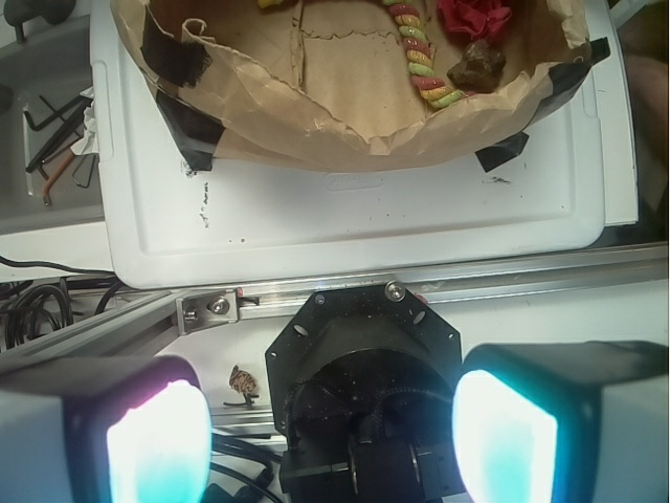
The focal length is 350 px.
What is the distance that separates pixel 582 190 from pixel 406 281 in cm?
16.5

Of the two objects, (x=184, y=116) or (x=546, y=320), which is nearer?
(x=184, y=116)

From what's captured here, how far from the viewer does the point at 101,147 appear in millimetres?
286

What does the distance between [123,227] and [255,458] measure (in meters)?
0.24

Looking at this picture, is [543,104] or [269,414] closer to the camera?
[543,104]

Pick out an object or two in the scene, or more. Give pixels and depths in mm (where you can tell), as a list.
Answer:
- multicolored rope [425, 68]
- aluminium rail [283, 303]: 294 mm
- white tray [356, 225]: 282 mm
- brown paper bag [345, 116]

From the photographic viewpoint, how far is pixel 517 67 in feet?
0.82

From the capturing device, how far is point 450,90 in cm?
25.0

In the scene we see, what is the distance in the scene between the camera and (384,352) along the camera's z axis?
0.655 ft

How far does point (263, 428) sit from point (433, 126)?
0.29 metres

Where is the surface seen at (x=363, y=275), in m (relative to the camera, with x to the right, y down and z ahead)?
(0.037, 0.016, 0.284)

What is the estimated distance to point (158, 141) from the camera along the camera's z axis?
28.6 cm

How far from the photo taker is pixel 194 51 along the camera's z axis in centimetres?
14.1

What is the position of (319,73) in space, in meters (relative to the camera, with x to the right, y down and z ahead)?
(0.001, -0.144, 0.269)

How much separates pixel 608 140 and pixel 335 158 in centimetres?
26.8

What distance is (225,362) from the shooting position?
32.2 cm

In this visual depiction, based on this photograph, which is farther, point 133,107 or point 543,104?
point 133,107

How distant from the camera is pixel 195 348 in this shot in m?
0.32
